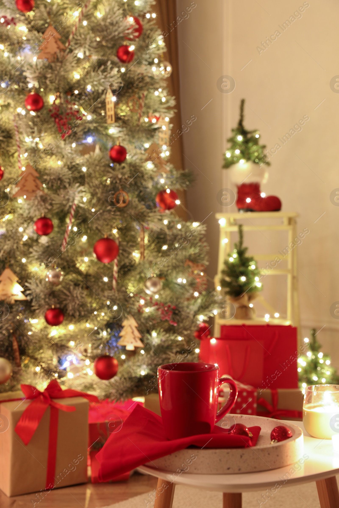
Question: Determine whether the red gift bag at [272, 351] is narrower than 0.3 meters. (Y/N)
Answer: Y

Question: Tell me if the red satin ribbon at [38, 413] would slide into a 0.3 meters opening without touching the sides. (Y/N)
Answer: Y

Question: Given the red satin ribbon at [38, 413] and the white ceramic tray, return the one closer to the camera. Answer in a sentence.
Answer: The white ceramic tray is closest.

